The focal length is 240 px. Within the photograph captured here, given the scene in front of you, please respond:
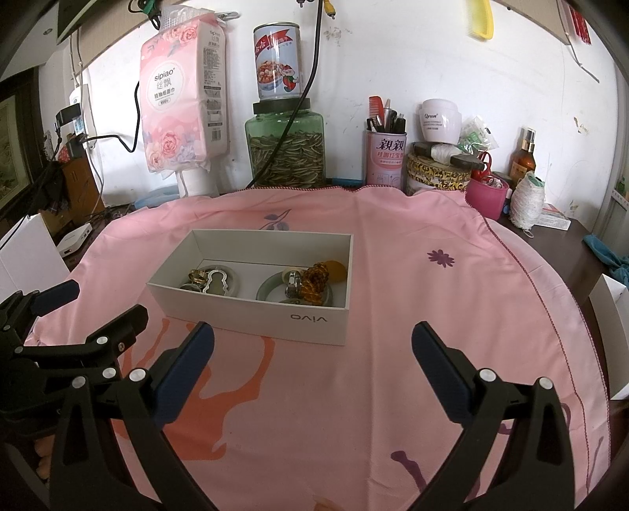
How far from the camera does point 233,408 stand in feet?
0.479

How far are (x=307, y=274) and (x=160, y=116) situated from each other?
1.112ft

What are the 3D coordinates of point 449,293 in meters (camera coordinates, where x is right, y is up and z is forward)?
(0.140, -0.038, 0.218)

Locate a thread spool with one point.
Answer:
(526, 200)

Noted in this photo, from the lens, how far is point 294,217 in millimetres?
349

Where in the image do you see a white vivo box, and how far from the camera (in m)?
(275, 318), 0.175 m

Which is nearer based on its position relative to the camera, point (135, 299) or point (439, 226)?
point (135, 299)

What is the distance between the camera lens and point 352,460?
0.113m

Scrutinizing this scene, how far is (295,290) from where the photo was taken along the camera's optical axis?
217mm

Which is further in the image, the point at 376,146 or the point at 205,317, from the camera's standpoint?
the point at 376,146

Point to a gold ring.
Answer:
(196, 276)

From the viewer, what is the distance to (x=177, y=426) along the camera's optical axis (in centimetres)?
12.7

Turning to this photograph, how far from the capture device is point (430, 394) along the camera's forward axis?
14.2cm

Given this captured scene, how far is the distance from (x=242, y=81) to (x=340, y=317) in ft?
1.330

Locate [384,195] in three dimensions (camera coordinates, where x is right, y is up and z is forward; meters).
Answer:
(0.107, 0.091, 0.341)

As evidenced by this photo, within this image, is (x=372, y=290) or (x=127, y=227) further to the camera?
(x=127, y=227)

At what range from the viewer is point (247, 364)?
177mm

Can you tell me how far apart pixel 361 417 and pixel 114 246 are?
43.9 centimetres

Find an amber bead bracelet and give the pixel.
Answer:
(316, 281)

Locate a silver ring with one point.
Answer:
(293, 283)

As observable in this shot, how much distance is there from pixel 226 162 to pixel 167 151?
0.136m

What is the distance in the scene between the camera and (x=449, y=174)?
286 millimetres

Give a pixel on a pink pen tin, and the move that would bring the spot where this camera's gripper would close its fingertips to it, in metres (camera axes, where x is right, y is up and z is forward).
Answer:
(385,159), offset (0.108, 0.182, 0.200)
